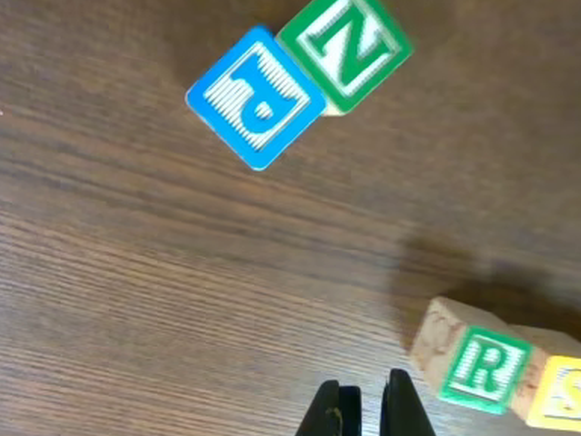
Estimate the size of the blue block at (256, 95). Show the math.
Actual size: about 3.0 cm
Opposite edges: (220, 59), (297, 136)
Apparent size = sqrt((297 - 220)^2 + (136 - 59)^2) = 109 px
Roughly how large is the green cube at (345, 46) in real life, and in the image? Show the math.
Actual size: about 3.0 cm
Opposite edges: (312, 1), (375, 87)
Apparent size = sqrt((375 - 312)^2 + (87 - 1)^2) = 107 px
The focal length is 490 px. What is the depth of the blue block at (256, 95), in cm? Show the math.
Distance = focal length * actual size / apparent size = 490 * 3.0 / 109 = 13.5 cm
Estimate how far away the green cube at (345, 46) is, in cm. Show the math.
Distance = focal length * actual size / apparent size = 490 * 3.0 / 107 = 13.7 cm
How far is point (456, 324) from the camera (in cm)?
17.9
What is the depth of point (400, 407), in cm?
8.0
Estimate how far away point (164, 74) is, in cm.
16.0
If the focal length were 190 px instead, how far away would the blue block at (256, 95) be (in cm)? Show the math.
Distance = focal length * actual size / apparent size = 190 * 3.0 / 109 = 5.2 cm
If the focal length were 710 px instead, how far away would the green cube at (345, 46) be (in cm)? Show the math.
Distance = focal length * actual size / apparent size = 710 * 3.0 / 107 = 19.9 cm
